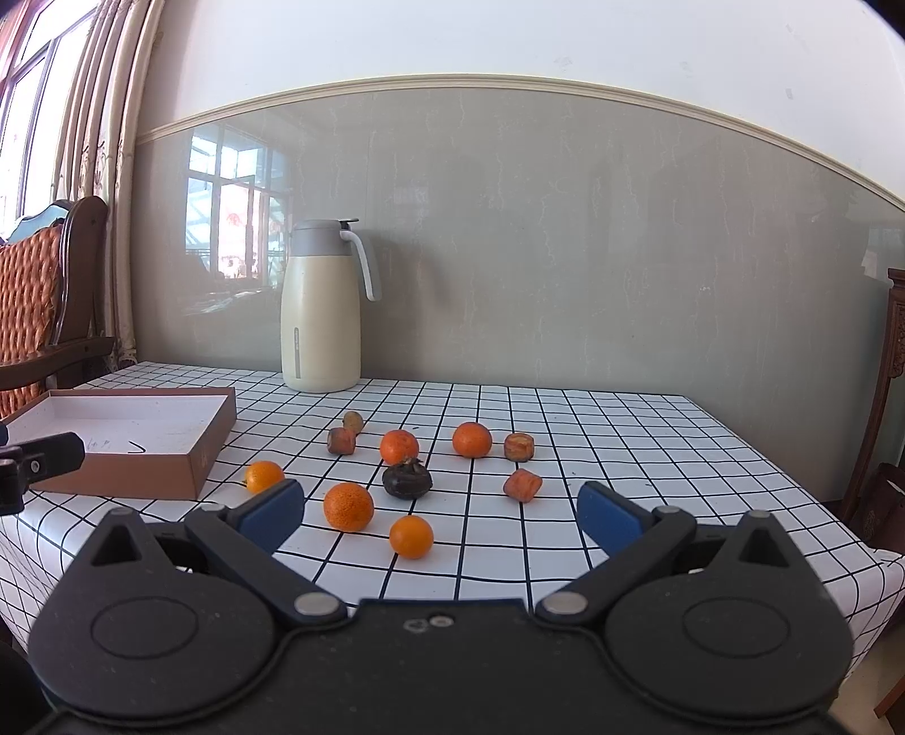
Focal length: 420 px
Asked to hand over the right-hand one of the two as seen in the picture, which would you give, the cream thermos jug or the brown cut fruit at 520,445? the brown cut fruit
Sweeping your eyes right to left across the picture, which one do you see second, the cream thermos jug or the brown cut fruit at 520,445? the cream thermos jug
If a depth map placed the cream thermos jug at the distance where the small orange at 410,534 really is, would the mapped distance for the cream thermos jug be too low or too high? too low
